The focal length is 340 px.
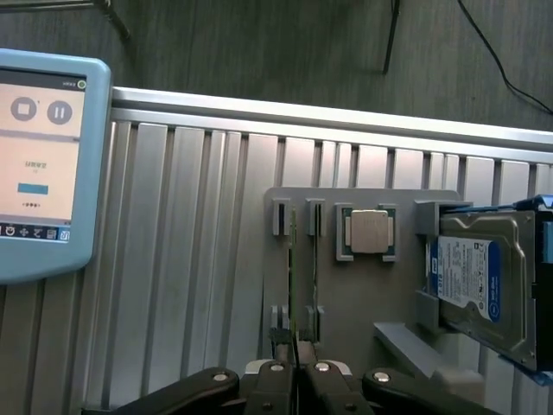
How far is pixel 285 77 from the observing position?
4.037 feet

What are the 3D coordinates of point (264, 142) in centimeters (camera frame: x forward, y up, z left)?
(36.7, 7.5, 1.2)

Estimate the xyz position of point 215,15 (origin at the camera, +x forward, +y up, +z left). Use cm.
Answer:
(123.4, 71.5, 22.0)

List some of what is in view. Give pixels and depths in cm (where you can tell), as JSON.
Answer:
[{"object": "ram", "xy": [293, 277]}, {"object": "blue-framed touch screen", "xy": [43, 165], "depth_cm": 33.0}, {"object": "square processor chip", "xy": [369, 231], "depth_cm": 34.4}, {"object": "grey parts holder", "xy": [362, 302], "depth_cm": 35.5}, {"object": "silver hard drive", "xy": [479, 286], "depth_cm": 26.2}]

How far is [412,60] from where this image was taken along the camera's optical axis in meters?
1.260

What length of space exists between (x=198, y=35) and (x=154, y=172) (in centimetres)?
106.3

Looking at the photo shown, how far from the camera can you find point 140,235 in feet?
1.175

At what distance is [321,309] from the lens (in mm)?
344

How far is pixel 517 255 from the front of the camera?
8.85 inches

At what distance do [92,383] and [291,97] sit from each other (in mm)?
1086

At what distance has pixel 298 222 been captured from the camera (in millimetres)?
355

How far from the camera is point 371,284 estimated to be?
355 millimetres

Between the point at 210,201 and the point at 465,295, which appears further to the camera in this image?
the point at 210,201

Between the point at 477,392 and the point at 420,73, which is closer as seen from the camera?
the point at 477,392

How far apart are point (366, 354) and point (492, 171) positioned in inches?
9.55

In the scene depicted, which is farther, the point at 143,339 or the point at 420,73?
the point at 420,73

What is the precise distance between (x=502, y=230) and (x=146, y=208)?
32.1 centimetres

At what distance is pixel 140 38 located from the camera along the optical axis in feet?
3.996
